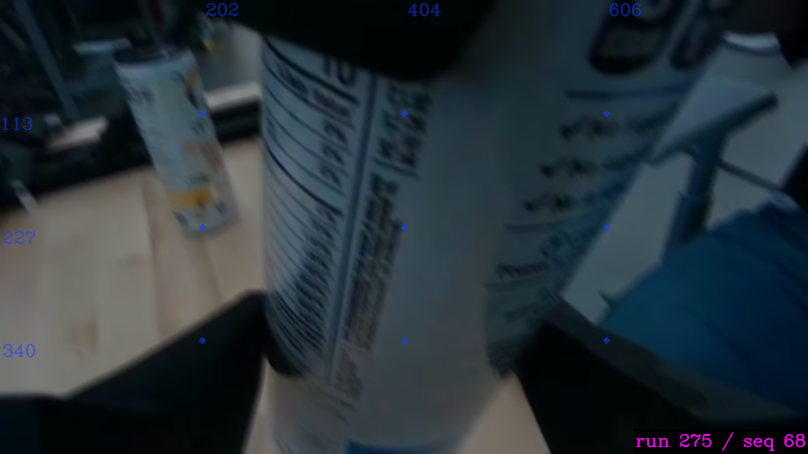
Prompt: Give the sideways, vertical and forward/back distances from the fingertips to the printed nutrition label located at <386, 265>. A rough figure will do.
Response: To get to the printed nutrition label located at <386, 265>: 1 cm to the left, 3 cm up and 4 cm back.

